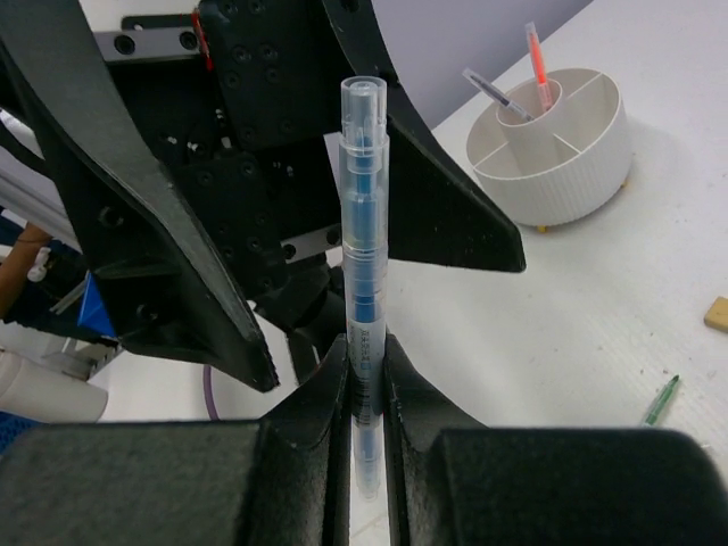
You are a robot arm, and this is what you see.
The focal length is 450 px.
**Question:** Depth order question: does pixel (x=183, y=411) come after pixel (x=108, y=378) going away from the camera? Yes or no?
**Answer:** no

**Question:** Which is closer to the camera if you compare pixel (x=72, y=21) and pixel (x=230, y=412)?
**Answer:** The nearer one is pixel (x=72, y=21).

**Question:** Has pixel (x=242, y=356) got more than 5 cm of space between it and the camera? Yes or no?
**Answer:** yes

**Question:** Pixel (x=684, y=390): less than 50 cm from camera? Yes or no?
**Answer:** yes

**Question:** Give the depth of pixel (x=197, y=33) relative to the camera.
**Answer:** Maybe 14.0 cm.

**Question:** If you stretched a string from pixel (x=197, y=33) straight to pixel (x=72, y=21), how long would it be?
**Answer:** Best guess: 4.0 cm.

